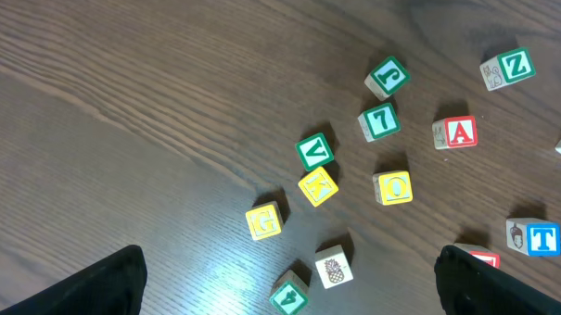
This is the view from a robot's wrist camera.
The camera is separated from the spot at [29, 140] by 36.0cm.
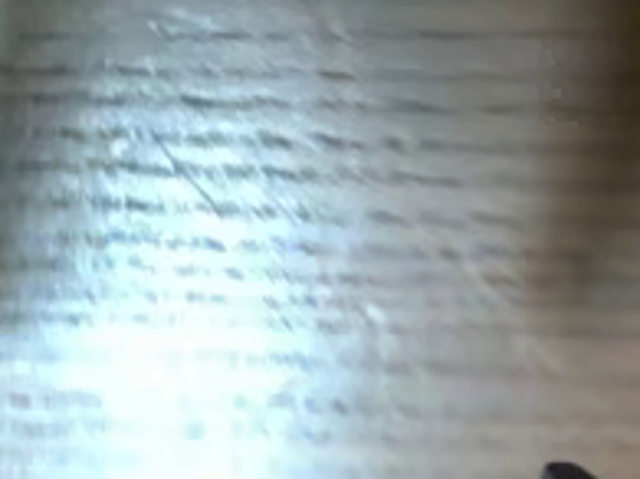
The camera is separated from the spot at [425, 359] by 11.3cm.
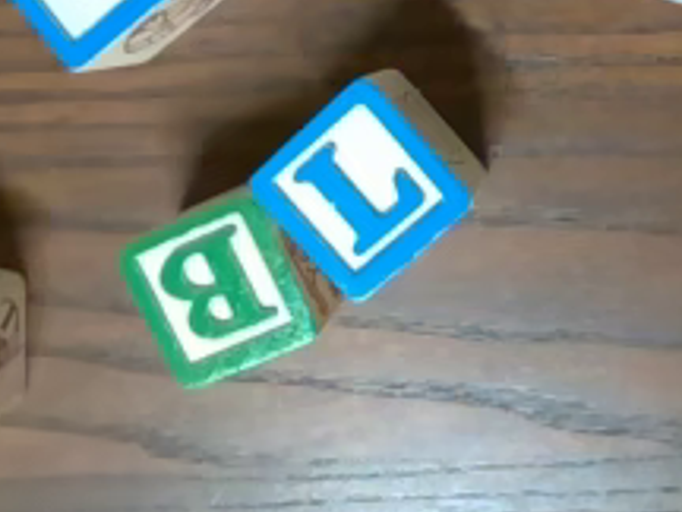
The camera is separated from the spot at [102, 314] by 23.5cm.
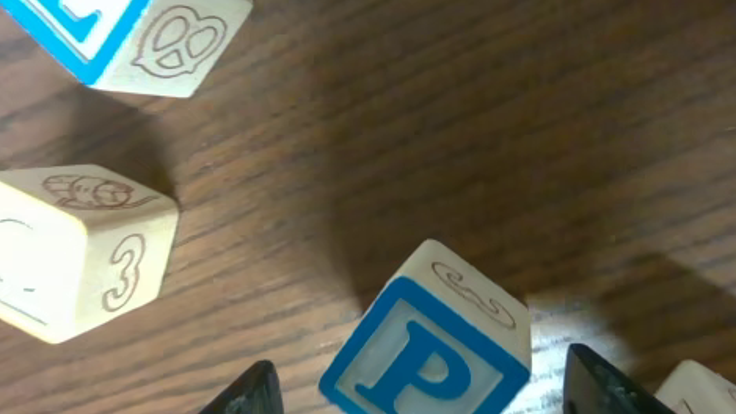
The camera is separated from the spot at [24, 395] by 16.2cm.
